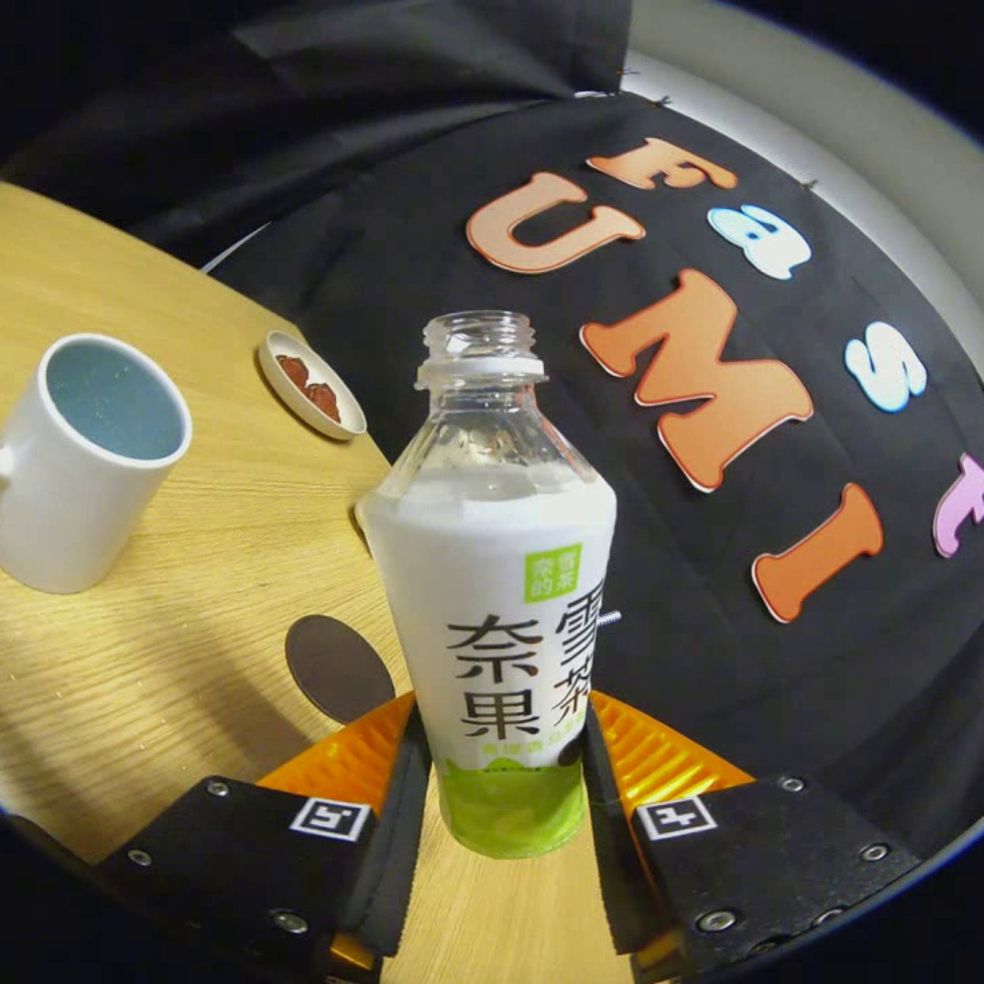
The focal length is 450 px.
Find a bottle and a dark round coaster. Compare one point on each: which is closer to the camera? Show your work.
Bottle: at (496, 574), depth ≈ 8.2 cm
Dark round coaster: at (334, 666), depth ≈ 27.6 cm
Comparison: 8.2 < 27.6
Answer: bottle
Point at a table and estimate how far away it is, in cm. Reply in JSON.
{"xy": [168, 684], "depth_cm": 16.3}
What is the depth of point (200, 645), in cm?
19.7
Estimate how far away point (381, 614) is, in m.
0.372
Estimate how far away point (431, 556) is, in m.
0.083
